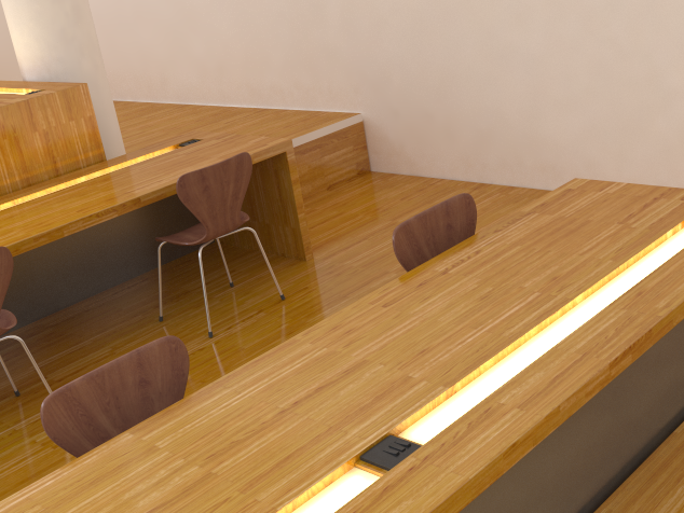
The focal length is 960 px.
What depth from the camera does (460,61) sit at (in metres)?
5.21

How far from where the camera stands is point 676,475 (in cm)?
213

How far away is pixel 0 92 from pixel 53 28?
1.38ft

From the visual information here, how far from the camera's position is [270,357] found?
2.32 meters

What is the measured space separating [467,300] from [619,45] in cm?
254

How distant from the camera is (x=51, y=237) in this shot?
3.69 meters

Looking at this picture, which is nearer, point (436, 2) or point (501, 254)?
point (501, 254)

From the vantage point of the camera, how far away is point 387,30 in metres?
5.49

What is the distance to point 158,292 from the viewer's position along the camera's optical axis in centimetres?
459

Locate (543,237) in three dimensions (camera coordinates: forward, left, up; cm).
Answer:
(277, -59, 6)

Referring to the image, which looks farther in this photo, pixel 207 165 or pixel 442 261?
pixel 207 165

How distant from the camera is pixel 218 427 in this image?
204 cm

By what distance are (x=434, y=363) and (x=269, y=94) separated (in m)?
4.55

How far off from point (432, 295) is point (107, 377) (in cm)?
85

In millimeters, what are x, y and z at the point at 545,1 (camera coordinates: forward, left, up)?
(4699, -1007, 1264)

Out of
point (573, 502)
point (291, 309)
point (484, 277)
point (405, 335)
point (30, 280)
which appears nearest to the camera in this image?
point (573, 502)

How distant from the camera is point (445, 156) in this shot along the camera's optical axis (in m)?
5.54

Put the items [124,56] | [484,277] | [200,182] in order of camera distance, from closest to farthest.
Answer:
[484,277]
[200,182]
[124,56]

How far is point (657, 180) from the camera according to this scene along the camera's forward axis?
462 centimetres

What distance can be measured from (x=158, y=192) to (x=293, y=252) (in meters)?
0.92

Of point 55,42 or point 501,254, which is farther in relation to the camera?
point 55,42

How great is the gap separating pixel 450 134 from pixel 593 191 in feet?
7.93

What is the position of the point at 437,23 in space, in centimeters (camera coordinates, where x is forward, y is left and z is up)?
(522, -52, 128)
